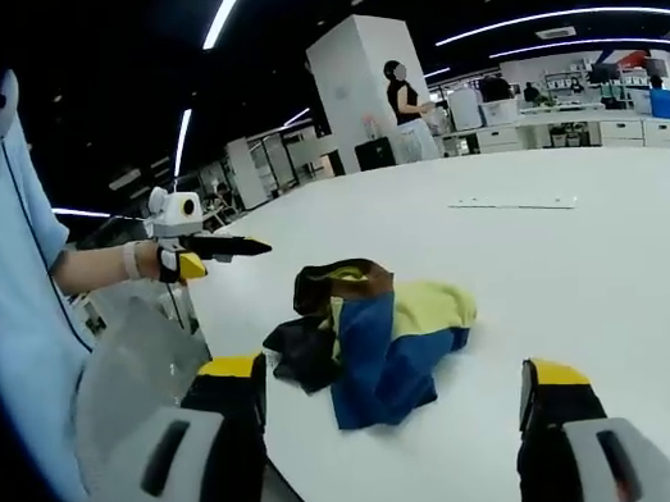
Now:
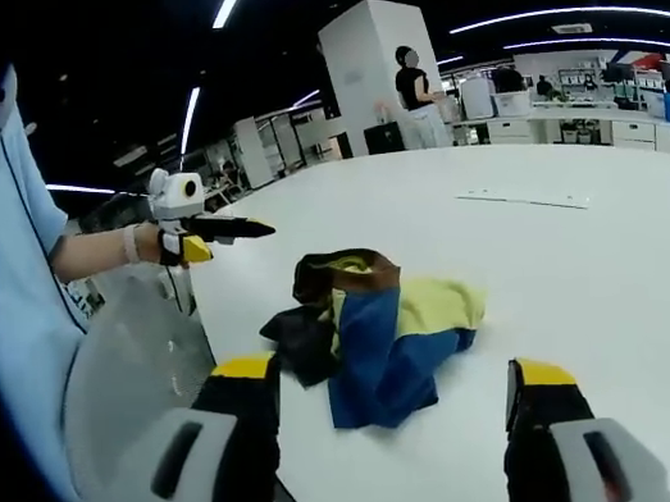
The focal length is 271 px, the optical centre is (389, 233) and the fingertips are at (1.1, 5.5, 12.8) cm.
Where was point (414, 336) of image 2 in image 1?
[409, 336]
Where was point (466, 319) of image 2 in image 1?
[459, 319]
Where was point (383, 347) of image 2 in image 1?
[380, 349]
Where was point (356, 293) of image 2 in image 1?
[353, 300]
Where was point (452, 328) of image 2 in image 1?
[447, 327]
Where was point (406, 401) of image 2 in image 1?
[405, 399]
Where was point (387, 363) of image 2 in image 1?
[385, 364]
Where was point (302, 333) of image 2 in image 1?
[303, 343]
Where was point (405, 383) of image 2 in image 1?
[402, 382]
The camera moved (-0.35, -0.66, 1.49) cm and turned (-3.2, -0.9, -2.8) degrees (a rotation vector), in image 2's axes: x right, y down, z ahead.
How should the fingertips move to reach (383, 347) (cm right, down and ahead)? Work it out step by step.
Match in image 1: (380, 349)
Lens distortion: small
Corrected for the turn = (380, 349) rotated by (3.2, 0.9, 2.8) degrees = (379, 331)
Shift in y = 331 - 347 = -16 px
Pixels from centre = 331 - 233 = 98 px
Depth = (focal length * move down - pixels from centre * move ahead) / shift = (271 * (-0.66) - 98 * 1.49) / (-16) = (-178.86 - 146.02) / (-16) = -324.88 / (-16) = 20.3 cm
Right of the camera ~ -0.5 cm
Down from the camera ~ 9.1 cm
From the fingertips = (right, down, depth) - fingertips = (-0.5, 9.1, 20.3) - (1.1, 5.5, 12.8) = (-1.6, 3.6, 7.5) cm
Between the fingers? no
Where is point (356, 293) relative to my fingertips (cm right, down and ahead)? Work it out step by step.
Match in image 1: (353, 300)
Lens distortion: small
Corrected for the turn = (353, 300) rotated by (3.2, 0.9, 2.8) degrees = (355, 282)
Shift in y = 282 - 293 = -11 px
Pixels from centre = 282 - 233 = 49 px
Depth = (focal length * move down - pixels from centre * move ahead) / shift = (271 * (-0.66) - 49 * 1.49) / (-11) = (-178.86 - 73.01) / (-11) = -251.87 / (-11) = 22.9 cm
Right of the camera = (x - centre x) * depth / focal length = (356 - 389) * 22.9 / 271 = -2.8 cm
Down from the camera = (y - centre y) * depth / focal length = (293 - 233) * 22.9 / 271 = 5.1 cm
From the fingertips = (right, down, depth) - fingertips = (-2.8, 5.1, 22.9) - (1.1, 5.5, 12.8) = (-3.9, -0.4, 10.1) cm
Between the fingers? no
